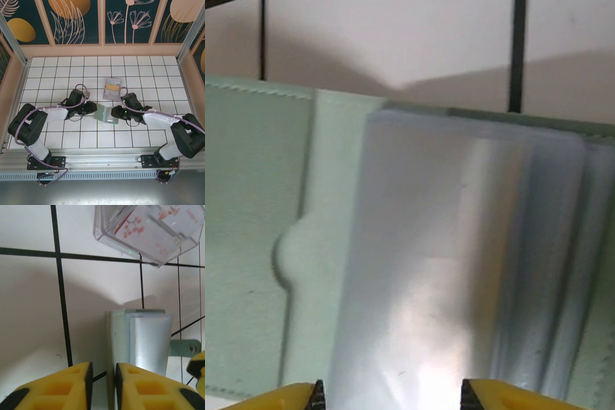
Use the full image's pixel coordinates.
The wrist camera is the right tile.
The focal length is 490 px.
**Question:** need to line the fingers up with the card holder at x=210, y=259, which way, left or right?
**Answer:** Hmm, left.

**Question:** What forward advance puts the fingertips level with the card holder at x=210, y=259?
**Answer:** About 2.7 in.

